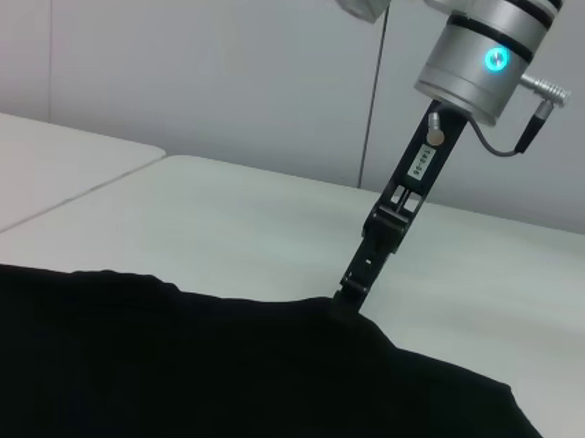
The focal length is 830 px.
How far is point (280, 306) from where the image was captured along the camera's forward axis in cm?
56.3

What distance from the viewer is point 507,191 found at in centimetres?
86.8

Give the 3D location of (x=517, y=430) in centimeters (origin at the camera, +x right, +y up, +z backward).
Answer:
(11.9, -11.3, -44.5)

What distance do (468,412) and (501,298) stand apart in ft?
0.639

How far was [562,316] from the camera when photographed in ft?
2.022

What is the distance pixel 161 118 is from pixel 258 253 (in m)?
0.338

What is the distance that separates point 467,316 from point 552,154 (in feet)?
1.033

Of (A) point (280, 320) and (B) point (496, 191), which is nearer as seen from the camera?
(A) point (280, 320)

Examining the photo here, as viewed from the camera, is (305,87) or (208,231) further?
(305,87)

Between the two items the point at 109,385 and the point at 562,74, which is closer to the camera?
the point at 109,385

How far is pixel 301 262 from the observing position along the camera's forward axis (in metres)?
0.652

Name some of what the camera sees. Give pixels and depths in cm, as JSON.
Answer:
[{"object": "shirt", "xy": [202, 423], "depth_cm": 42.0}]

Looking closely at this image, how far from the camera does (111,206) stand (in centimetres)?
72.3

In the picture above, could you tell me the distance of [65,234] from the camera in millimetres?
651

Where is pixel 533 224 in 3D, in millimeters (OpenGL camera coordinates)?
(248, -6, -867)

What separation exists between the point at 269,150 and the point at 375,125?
12.1 centimetres

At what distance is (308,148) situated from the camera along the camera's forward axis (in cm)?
91.6

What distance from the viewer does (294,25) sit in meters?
0.876
